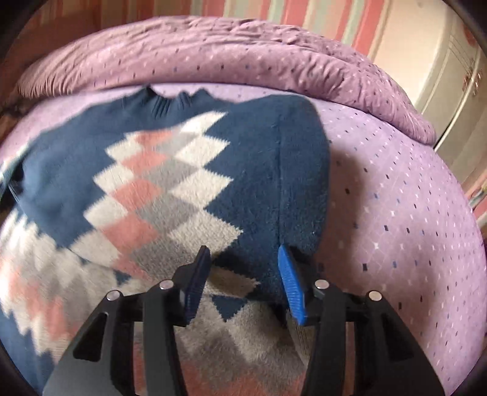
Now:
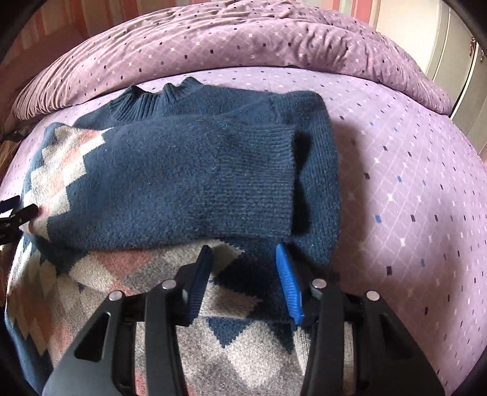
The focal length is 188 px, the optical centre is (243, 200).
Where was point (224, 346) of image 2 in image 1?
[225, 320]
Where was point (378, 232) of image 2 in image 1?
[355, 235]
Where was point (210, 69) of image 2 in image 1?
[217, 83]
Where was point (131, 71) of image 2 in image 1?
[144, 71]
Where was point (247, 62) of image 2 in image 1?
[251, 82]
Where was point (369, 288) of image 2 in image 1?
[347, 279]
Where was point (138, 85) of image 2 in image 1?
[151, 86]
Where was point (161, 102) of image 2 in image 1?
[175, 107]
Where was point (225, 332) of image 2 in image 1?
[226, 308]
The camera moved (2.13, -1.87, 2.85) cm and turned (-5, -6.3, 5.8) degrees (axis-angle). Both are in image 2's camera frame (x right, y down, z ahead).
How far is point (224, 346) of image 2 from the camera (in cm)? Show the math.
Match in image 1: (225, 320)
Lens distortion: too large to triangulate
Estimated depth ≈ 9.1 cm
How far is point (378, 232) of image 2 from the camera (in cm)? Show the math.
Match in image 1: (355, 235)
Lens distortion: too large to triangulate
Estimated depth ≈ 13.5 cm
